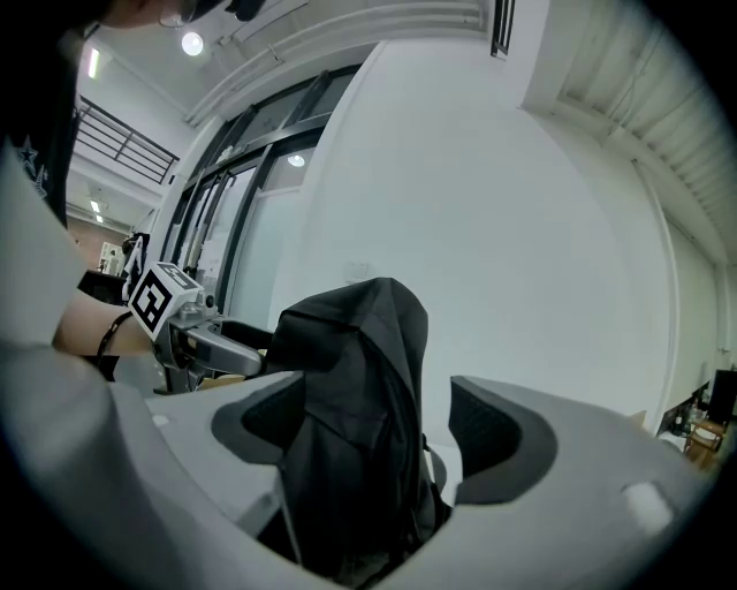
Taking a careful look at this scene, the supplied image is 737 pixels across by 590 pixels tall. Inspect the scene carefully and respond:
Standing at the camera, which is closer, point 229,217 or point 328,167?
point 328,167

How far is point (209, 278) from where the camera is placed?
1263mm

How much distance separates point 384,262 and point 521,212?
542 millimetres

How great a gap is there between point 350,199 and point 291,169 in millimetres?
1083

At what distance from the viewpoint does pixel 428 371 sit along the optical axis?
0.495 metres

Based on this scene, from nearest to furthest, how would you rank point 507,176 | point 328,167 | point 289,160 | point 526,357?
point 526,357
point 507,176
point 328,167
point 289,160

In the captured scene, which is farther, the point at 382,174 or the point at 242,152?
the point at 242,152

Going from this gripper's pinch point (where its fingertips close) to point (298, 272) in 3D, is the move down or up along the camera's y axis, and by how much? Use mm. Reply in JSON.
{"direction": "up", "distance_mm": 134}

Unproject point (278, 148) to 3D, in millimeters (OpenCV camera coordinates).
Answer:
(-882, -1389, 1265)

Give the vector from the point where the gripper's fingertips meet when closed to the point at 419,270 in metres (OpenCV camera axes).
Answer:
(0.167, -0.126, 0.442)

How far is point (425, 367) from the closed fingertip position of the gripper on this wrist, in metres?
0.465

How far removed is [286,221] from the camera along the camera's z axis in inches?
44.56

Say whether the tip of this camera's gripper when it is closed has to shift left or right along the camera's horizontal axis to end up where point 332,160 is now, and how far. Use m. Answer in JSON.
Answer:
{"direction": "left", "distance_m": 0.176}

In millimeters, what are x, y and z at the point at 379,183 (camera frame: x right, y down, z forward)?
(37, -437, 630)

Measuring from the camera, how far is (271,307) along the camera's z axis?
25.69 inches

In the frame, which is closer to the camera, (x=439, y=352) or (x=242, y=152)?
(x=439, y=352)

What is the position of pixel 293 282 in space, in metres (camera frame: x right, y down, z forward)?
(-0.305, -0.039, 0.653)

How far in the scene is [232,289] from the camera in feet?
3.888

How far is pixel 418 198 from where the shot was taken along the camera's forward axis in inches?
22.89

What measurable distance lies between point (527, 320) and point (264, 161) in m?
2.115

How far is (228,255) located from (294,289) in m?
0.995

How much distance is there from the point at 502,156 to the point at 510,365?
0.821m

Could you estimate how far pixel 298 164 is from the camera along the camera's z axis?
1.236m

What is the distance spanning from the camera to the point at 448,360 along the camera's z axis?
1.594ft

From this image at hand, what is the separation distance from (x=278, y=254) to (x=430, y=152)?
3.532 ft

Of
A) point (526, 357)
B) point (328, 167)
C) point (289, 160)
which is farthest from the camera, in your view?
point (289, 160)

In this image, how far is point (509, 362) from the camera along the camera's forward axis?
433 millimetres
